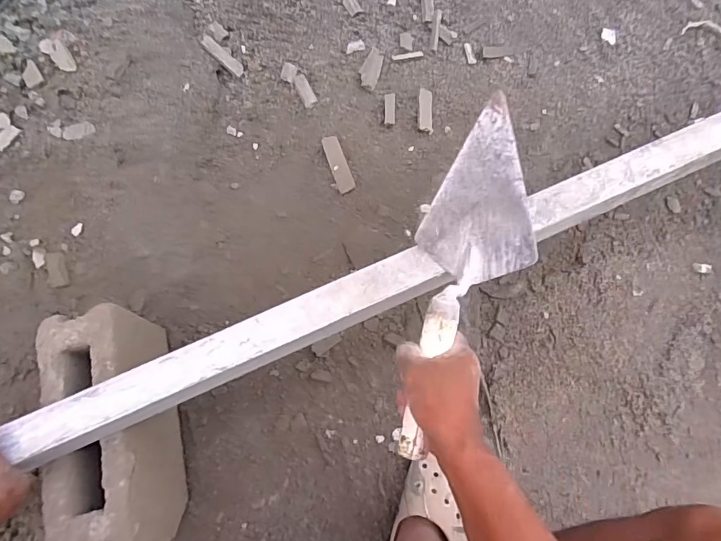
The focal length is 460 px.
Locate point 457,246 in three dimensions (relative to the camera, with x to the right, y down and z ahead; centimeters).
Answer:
(10.6, -2.6, 49.5)

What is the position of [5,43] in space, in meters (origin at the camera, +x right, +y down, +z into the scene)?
(-0.630, -0.401, 0.829)

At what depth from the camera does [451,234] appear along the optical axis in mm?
496

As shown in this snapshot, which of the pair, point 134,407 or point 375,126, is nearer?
point 134,407

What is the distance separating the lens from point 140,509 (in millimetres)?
535

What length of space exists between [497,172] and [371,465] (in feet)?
1.553

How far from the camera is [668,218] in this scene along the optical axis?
824mm

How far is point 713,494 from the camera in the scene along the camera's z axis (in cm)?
65.6

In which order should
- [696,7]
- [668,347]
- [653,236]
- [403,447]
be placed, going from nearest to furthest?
1. [403,447]
2. [668,347]
3. [653,236]
4. [696,7]

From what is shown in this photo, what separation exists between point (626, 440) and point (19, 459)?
0.791 meters

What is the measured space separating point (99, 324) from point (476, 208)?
482 millimetres

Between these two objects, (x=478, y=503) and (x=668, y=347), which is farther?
(x=668, y=347)

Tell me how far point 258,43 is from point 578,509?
98.3 cm

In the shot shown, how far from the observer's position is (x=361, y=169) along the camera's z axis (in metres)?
0.834

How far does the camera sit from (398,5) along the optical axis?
919 mm

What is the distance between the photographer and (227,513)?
0.678 meters

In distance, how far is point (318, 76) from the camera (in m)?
0.885

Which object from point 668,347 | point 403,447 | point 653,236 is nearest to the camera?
point 403,447

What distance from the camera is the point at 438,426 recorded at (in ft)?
1.277

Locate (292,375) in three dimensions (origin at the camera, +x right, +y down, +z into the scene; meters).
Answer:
(-0.108, 0.169, 0.728)

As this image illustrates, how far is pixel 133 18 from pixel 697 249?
3.583 feet

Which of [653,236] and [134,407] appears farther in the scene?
[653,236]

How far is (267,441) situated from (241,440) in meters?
0.042
